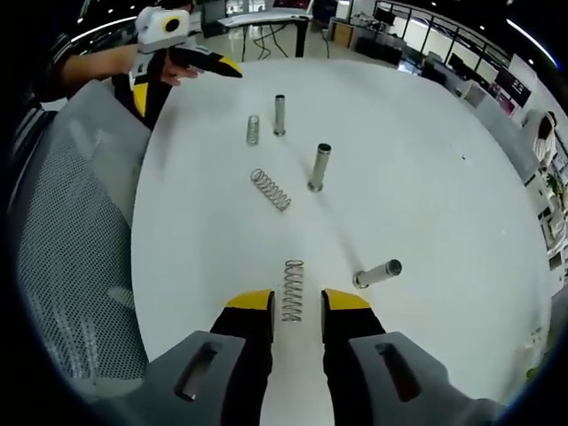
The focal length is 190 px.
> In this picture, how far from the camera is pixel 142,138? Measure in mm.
232 mm
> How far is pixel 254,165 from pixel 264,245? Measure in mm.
96 mm
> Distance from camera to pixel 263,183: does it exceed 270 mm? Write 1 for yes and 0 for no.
0
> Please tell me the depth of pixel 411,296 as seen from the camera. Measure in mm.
144 mm
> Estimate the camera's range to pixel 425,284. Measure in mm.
150 mm
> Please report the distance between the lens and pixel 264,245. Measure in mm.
165 mm
